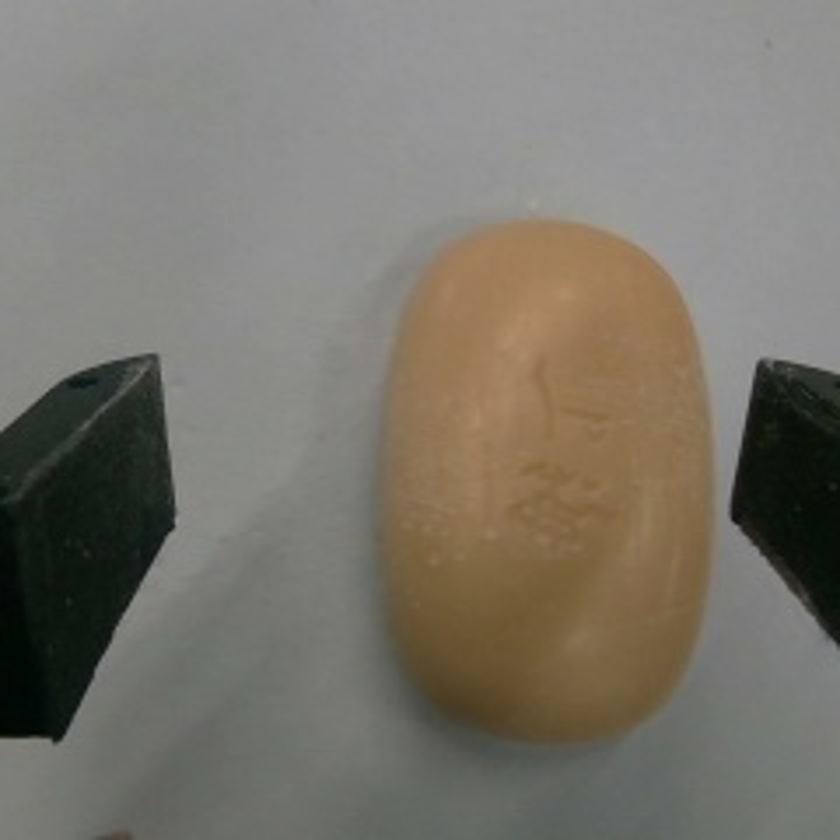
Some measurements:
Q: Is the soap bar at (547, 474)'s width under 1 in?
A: No
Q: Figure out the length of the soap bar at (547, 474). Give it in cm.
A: 9.0 cm
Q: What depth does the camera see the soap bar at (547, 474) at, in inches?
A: 4.9 in
